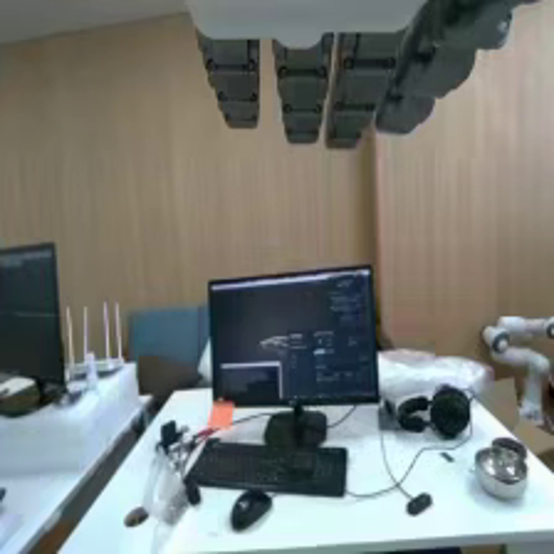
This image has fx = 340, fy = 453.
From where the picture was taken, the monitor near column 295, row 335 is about 1098 millimetres away.
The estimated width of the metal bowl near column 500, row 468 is 109 millimetres.
